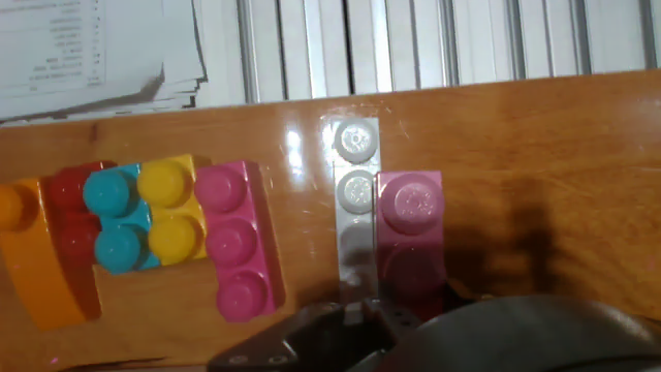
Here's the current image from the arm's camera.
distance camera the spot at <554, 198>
212 mm
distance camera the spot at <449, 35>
302 mm
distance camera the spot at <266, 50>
313 mm
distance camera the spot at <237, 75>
309 mm
